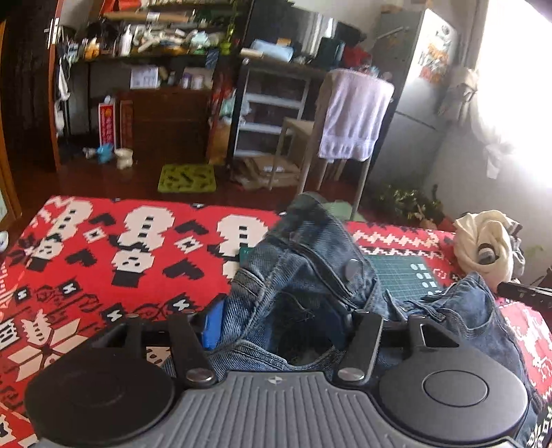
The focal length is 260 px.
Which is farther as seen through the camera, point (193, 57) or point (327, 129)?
point (193, 57)

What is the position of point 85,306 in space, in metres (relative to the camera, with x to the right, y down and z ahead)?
(-0.184, 0.064, 0.194)

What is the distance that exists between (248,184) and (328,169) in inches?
22.51

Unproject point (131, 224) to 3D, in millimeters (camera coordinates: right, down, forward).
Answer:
(-186, -22, 296)

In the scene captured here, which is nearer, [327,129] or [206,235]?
[206,235]

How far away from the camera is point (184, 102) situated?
1305mm

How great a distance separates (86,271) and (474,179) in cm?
196.8

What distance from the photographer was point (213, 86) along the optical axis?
1320 mm

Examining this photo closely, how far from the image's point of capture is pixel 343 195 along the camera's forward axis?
1.566m

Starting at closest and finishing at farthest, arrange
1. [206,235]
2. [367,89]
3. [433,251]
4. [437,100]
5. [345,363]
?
[345,363], [206,235], [433,251], [367,89], [437,100]

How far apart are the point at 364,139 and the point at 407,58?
3.042ft

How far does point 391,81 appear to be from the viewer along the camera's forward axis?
4.476 ft

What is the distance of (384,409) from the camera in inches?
1.86

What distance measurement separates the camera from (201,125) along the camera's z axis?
4.637 ft

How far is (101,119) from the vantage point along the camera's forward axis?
50.73 inches

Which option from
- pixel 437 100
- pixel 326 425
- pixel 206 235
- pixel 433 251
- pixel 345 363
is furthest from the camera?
pixel 437 100

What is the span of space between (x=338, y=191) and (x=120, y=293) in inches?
59.89

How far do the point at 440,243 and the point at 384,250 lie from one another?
166 mm

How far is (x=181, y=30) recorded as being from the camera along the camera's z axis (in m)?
1.121

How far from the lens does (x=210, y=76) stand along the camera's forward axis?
1291mm

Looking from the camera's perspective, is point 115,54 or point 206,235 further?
point 115,54

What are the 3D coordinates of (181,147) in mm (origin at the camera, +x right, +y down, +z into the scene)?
(-598, -594, 1477)

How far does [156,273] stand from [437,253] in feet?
1.478
